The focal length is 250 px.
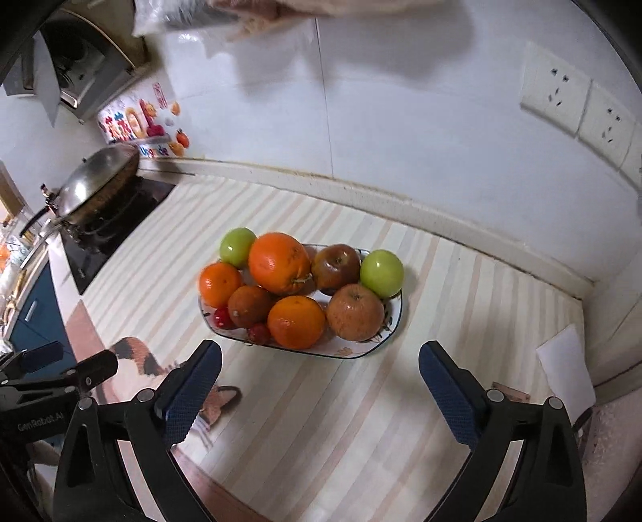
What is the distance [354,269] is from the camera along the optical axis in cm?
29.7

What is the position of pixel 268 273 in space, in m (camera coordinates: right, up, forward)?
(-0.060, -0.001, 0.291)

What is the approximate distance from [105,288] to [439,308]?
650mm

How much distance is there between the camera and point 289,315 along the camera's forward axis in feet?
0.864

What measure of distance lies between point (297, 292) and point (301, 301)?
2.10 inches

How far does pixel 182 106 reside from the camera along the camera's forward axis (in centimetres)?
42.4

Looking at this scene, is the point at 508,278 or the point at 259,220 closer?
the point at 508,278

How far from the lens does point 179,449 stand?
0.738 feet

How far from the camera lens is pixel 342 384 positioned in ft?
0.888

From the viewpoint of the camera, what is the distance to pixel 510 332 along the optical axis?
27.1 cm

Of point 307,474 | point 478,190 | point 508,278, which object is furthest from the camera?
point 508,278

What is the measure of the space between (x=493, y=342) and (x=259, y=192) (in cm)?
51.0

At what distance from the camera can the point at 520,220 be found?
0.281 meters

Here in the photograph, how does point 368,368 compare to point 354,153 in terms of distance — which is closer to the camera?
point 368,368

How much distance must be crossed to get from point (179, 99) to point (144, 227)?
1.072 ft

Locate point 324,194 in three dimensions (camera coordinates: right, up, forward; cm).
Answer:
(1.1, 14.7, 45.3)

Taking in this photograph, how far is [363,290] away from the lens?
0.263m

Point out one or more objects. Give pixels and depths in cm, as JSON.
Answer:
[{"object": "fruit-filled plate", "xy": [395, 317], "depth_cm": 28.5}, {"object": "wok-topped stove", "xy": [120, 229], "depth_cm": 50.2}, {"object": "striped counter mat", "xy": [321, 421], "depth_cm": 24.7}, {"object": "striped countertop", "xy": [321, 401], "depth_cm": 26.1}]
